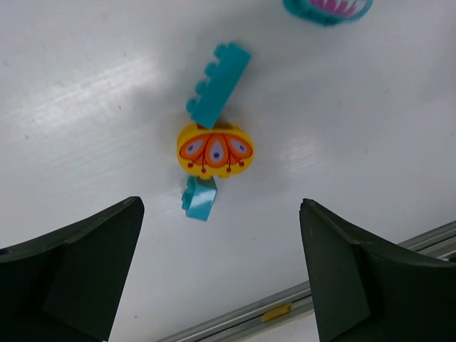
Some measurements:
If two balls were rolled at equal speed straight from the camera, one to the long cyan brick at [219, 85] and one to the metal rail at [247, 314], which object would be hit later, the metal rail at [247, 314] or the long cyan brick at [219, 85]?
the metal rail
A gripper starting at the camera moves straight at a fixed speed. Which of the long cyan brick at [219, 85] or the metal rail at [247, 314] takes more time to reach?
the metal rail
